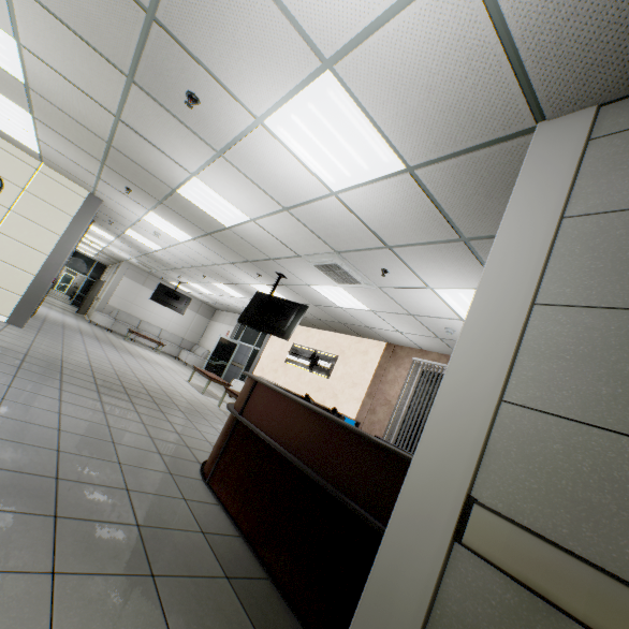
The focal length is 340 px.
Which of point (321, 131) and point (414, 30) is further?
point (321, 131)

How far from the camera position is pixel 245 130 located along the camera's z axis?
3.39 m

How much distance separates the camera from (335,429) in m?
2.60

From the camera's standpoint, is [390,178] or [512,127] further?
[390,178]

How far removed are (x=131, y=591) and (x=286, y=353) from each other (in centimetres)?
1044

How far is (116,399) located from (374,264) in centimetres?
433

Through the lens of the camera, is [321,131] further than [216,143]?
No

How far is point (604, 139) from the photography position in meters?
1.75

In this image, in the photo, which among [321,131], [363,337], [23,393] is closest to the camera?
[321,131]

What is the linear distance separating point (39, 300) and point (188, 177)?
515cm

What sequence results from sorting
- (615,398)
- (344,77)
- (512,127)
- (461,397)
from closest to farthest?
(615,398) → (461,397) → (512,127) → (344,77)

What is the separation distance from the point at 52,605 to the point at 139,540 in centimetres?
72

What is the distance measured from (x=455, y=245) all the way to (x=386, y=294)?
2243 millimetres

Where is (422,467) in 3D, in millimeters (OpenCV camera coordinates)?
(510, 723, 1589)

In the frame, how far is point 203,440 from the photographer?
5.11 meters

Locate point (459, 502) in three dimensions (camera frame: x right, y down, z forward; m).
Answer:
(0.61, 0.79, 1.41)

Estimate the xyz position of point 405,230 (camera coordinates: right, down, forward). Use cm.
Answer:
(99, -91, 374)

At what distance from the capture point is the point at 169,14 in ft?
8.30

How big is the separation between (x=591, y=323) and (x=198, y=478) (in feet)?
12.0

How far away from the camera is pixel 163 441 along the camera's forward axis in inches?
168

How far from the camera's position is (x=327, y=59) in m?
2.31

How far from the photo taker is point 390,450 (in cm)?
210

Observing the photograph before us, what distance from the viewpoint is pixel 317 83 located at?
8.22 ft
